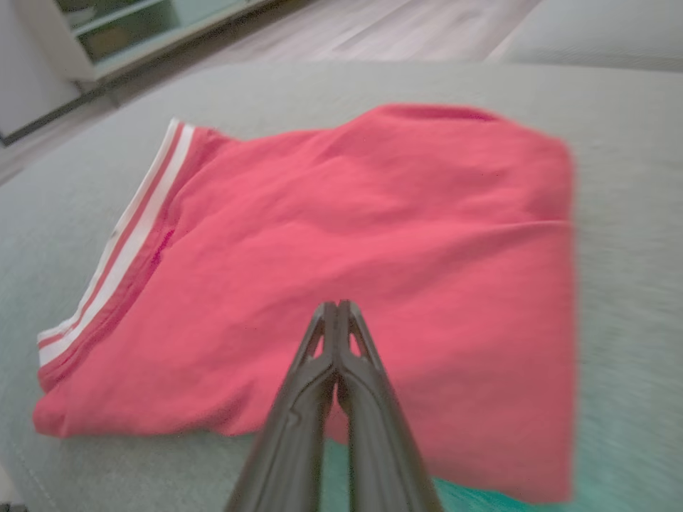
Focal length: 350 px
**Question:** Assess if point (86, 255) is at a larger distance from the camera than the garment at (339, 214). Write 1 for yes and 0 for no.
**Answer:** 1

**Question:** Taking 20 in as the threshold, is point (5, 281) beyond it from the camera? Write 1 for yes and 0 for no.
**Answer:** 0

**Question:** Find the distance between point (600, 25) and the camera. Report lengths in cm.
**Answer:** Looks like 44.6 cm.

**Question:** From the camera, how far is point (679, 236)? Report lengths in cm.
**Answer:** About 15.0 cm from the camera.

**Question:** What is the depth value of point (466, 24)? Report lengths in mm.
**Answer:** About 1658 mm.

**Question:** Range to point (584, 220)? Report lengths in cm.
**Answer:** I'd estimate 16.7 cm.

